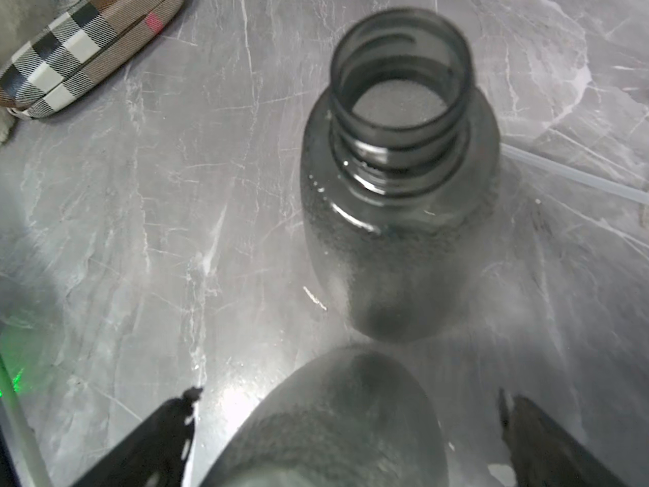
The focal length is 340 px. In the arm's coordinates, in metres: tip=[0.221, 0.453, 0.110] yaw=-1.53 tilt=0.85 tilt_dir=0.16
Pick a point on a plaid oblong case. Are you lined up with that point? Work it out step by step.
Plaid oblong case: at (92, 38)
Spot straight below the gripper: (362, 394)
Gap right in the picture ≈ -0.192 m
Gap up in the picture ≈ 0.218 m
Picture right, in the arm's axes = (cos(yaw), sin(yaw)) = (cos(-1.53), sin(-1.53)) = (0.041, -0.999)
Picture up, in the arm's axes = (-sin(yaw), cos(yaw)) = (0.999, 0.041)
Move = gap right × picture right + gap up × picture up = -0.192 × (0.041, -0.999) + 0.218 × (0.999, 0.041) = (0.210, 0.201) m
Goal = tip + move = (0.221, 0.453) + (0.210, 0.201) = (0.431, 0.654) m
Distance to move = √(0.210² + 0.201²) = 0.291 m
Lined up (within 0.02 m)? 0.291 ≥ 0.02, so no
